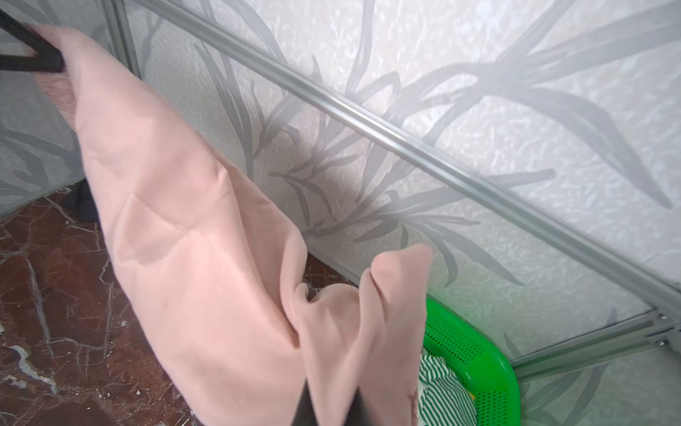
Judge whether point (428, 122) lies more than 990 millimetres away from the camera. Nope
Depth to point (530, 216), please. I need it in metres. Point (530, 216) sits about 0.423 metres away.
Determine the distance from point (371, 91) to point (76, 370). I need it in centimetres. Close to 67.3 centimetres.
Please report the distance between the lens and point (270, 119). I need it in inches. Point (270, 119) sits about 22.1 inches away.
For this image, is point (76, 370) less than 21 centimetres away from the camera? Nope
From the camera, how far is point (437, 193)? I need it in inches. Maybe 19.3 inches.
